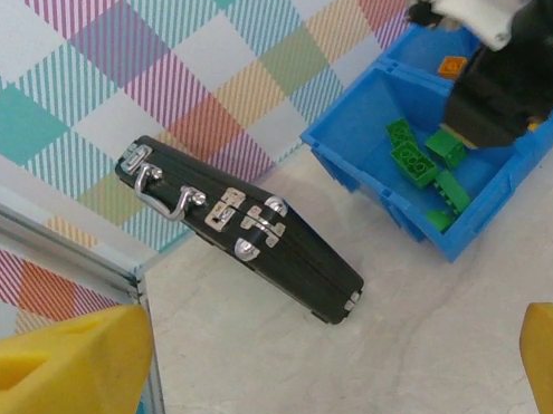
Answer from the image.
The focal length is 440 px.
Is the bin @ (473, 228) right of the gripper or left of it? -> Right, as far as I can tell.
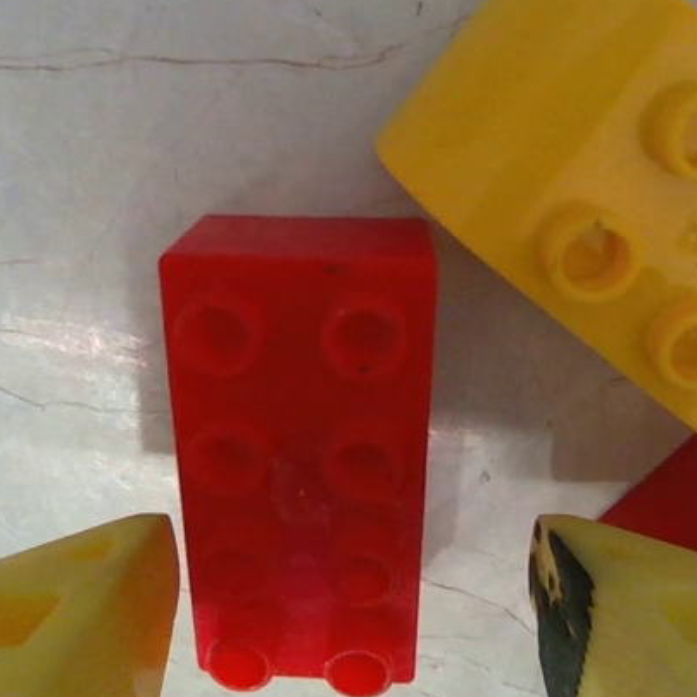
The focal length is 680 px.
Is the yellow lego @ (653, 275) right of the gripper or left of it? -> Right, as far as I can tell.
